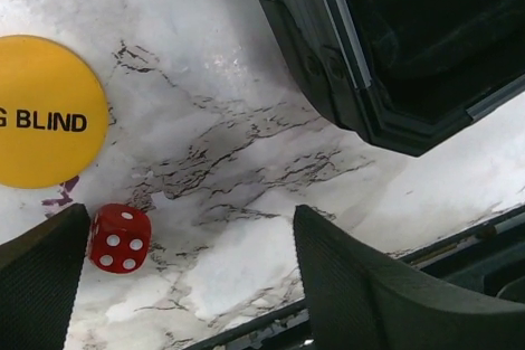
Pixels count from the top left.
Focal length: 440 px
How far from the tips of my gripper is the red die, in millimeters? Approximately 24 mm
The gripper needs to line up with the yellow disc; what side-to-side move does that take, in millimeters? 49 mm to the left
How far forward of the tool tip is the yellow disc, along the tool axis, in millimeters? Approximately 14 mm
